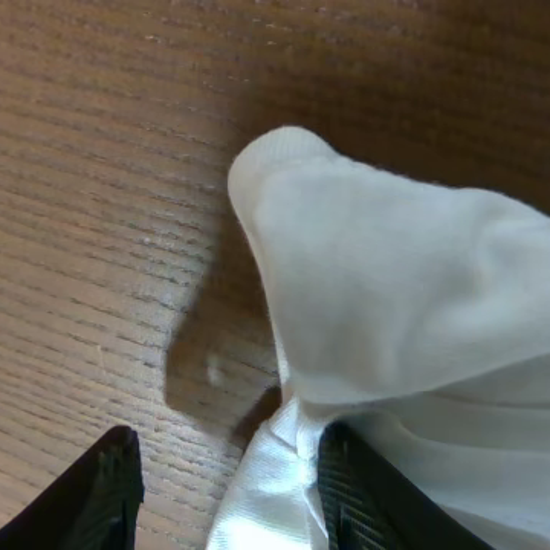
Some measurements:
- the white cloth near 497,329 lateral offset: 2 in to the right
